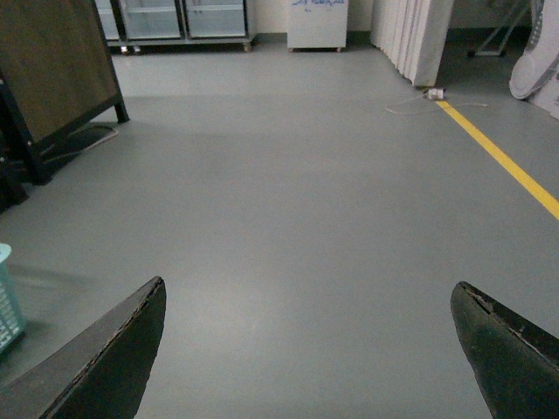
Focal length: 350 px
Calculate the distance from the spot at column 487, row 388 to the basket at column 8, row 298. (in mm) 804 mm
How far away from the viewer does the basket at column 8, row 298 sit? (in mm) 648 mm
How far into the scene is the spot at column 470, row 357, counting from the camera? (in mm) 91 mm
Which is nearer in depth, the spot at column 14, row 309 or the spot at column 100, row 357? The spot at column 100, row 357
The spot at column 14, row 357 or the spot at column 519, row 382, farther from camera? The spot at column 14, row 357
